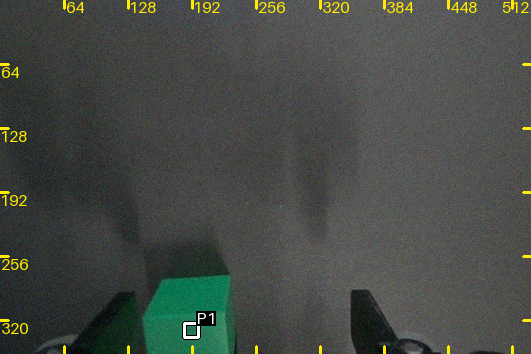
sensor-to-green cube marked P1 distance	0.143 m
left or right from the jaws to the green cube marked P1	Left
